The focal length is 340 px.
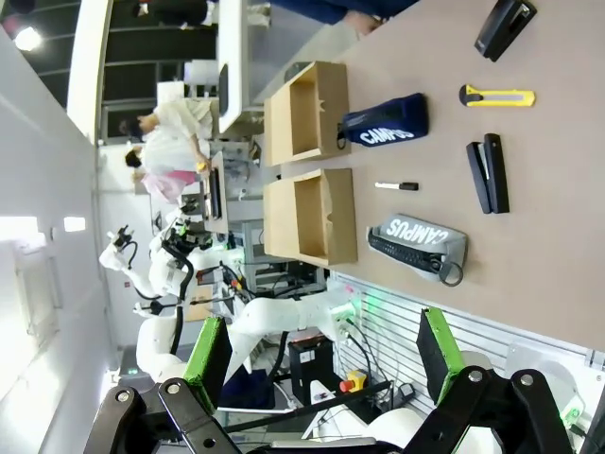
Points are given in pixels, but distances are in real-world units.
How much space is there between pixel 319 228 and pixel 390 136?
1.424 feet

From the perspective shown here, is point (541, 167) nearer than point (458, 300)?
Yes

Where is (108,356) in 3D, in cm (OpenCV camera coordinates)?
(-307.8, 193.9, 464.5)

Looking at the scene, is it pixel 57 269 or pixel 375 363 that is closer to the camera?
pixel 375 363

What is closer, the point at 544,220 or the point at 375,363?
the point at 544,220

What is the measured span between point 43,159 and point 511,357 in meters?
3.943

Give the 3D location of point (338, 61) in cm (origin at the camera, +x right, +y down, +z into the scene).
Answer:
(9.9, -46.5, 85.2)

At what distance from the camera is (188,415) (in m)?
0.081

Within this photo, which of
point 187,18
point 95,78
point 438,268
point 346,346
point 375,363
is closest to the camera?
point 438,268

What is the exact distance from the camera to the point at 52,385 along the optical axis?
2229 millimetres

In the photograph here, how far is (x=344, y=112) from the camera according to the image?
83.8 cm

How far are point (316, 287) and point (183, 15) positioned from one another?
384.4cm

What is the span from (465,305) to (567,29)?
0.480 m

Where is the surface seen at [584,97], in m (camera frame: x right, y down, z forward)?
(0.364, -0.175, 0.311)

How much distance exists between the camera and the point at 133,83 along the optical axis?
550.9 centimetres

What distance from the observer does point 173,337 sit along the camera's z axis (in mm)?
1025

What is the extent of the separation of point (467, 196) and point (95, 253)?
5962mm

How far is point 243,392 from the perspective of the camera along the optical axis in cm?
291.7

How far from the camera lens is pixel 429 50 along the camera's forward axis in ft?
1.829

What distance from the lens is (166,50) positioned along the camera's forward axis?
5.681m

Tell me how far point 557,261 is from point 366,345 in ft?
2.728

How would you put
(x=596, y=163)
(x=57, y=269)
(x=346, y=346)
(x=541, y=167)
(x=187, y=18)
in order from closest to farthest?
1. (x=596, y=163)
2. (x=541, y=167)
3. (x=346, y=346)
4. (x=57, y=269)
5. (x=187, y=18)

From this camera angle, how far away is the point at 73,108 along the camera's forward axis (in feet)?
16.160
